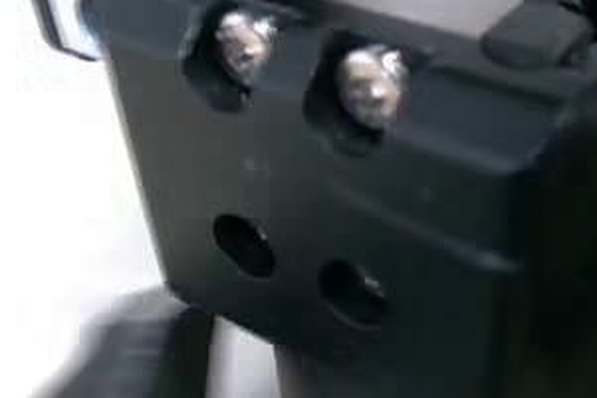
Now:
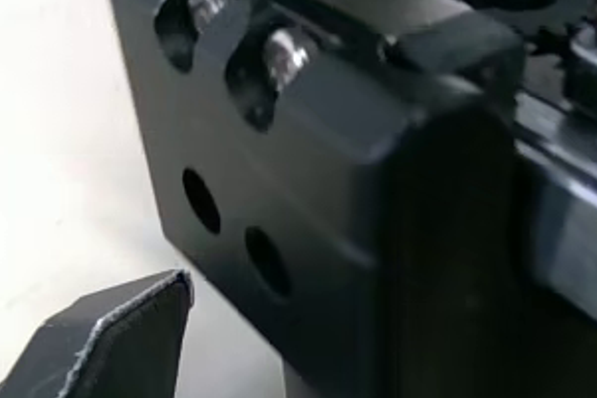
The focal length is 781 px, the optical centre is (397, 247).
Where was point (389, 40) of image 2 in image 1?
[476, 42]
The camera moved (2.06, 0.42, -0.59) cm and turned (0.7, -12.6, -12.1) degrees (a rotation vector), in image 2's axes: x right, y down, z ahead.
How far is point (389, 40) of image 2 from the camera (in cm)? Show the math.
In image 1: (476, 42)
Lens distortion: small
Corrected for the turn = (476, 42) rotated by (-0.7, 12.6, 12.1) degrees = (698, 82)
Parallax in x = 698 - 389 = 309 px
Pixels from centre = 698 - 397 = 301 px
Depth = (focal length × move right - pixels from centre × move ahead) / parallax = (781 × 2.06 - 301 × (-0.59)) / 309 = (1608.86 - (-177.59)) / 309 = 1786.45 / 309 = 5.8 cm
